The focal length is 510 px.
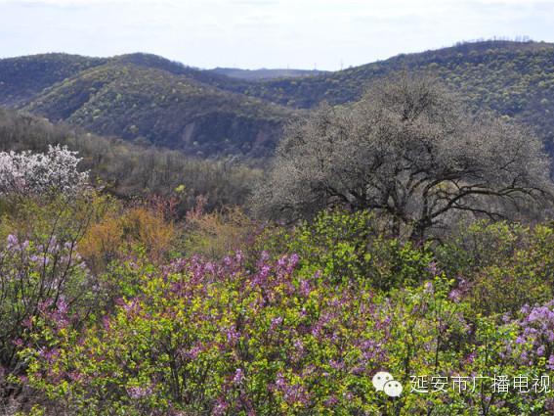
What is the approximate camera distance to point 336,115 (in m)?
18.0

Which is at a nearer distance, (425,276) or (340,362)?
(340,362)

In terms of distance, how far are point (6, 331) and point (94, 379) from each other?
8.79 feet

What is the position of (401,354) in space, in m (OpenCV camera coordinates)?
(1.36, 1.61, 5.53)

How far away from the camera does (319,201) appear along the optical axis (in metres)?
16.3

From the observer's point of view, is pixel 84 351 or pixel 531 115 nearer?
pixel 84 351

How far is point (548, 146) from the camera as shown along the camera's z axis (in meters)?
70.5

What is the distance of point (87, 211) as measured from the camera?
1563 cm

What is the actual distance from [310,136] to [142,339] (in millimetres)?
12859

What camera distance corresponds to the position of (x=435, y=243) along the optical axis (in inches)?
658

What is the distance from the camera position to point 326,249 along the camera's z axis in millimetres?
10620

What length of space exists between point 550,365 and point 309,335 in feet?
10.5

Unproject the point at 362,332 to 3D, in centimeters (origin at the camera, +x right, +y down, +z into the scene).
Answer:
(98, 141, 573)

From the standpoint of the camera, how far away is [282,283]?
628 centimetres

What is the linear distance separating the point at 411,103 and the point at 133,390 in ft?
49.0

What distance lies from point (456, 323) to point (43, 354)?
488cm

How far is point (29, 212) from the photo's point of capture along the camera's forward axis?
38.2 feet

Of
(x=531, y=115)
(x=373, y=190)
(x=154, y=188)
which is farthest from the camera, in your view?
(x=531, y=115)

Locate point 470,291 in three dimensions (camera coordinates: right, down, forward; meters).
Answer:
(3.92, 1.68, 10.22)

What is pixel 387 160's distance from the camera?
606 inches

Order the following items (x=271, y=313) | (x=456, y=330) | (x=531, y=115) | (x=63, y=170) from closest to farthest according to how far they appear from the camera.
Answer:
(x=271, y=313)
(x=456, y=330)
(x=63, y=170)
(x=531, y=115)

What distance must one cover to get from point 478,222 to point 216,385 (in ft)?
32.7

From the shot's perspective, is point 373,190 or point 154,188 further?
point 154,188
